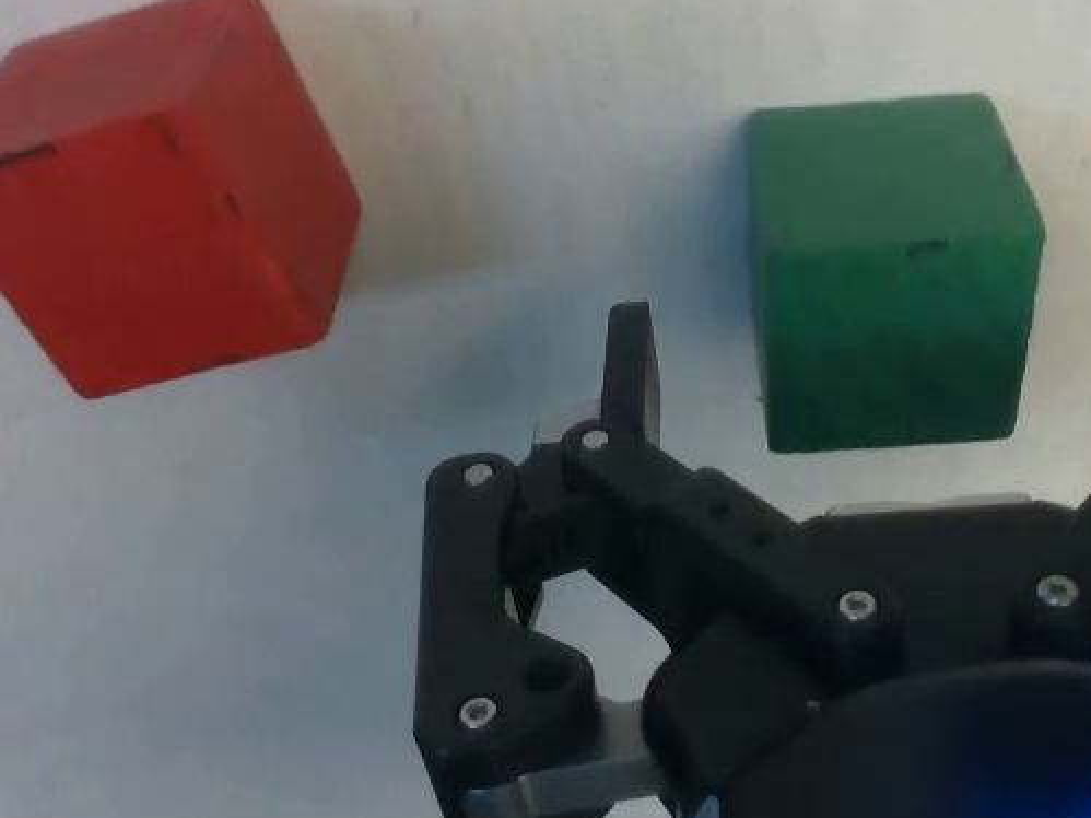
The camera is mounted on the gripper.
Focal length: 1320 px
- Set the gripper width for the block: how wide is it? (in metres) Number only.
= 0.05
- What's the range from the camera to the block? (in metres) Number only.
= 0.23
